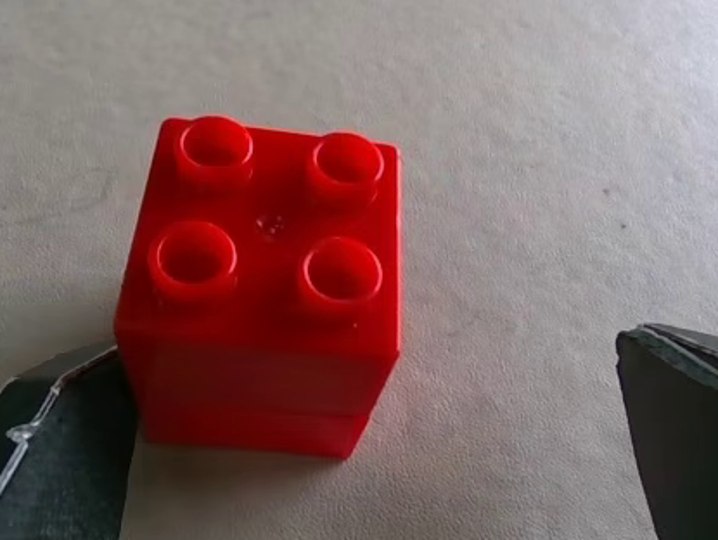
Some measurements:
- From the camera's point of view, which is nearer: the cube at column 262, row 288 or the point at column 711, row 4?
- The cube at column 262, row 288, it seems.
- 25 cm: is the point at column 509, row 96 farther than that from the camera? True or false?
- False
